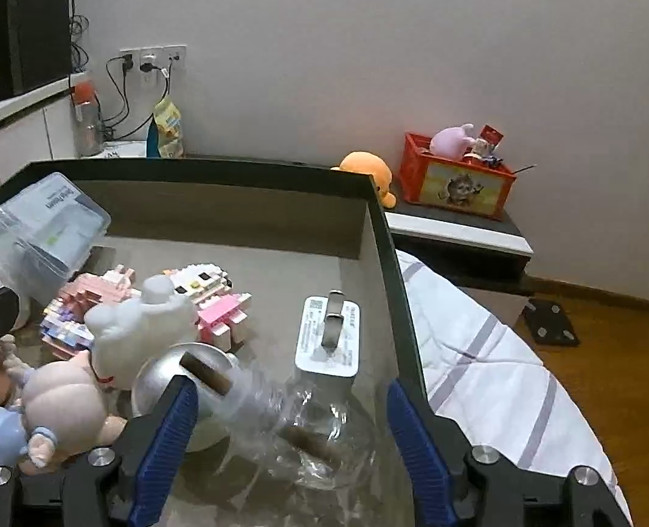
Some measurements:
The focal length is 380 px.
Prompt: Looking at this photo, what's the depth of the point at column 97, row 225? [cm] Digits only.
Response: 21.2

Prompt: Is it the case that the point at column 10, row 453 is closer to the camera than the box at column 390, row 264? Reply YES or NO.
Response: YES

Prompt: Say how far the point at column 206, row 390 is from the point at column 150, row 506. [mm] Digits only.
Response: 62

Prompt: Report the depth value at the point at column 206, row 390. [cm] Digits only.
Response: 12.1

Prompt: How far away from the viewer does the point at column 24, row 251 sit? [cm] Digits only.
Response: 15.2

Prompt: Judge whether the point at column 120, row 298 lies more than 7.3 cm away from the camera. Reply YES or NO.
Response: YES

